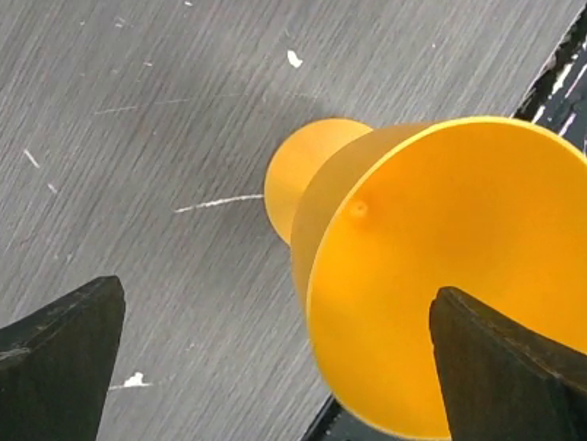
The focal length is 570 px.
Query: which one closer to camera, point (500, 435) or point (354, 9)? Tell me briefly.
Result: That would be point (500, 435).
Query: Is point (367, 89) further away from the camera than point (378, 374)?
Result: yes
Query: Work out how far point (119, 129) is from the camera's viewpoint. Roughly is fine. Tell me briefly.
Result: 28 cm or so.
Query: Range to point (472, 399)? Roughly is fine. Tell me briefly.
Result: The depth is 12 cm.
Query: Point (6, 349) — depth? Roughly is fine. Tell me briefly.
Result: Somewhere near 9 cm.
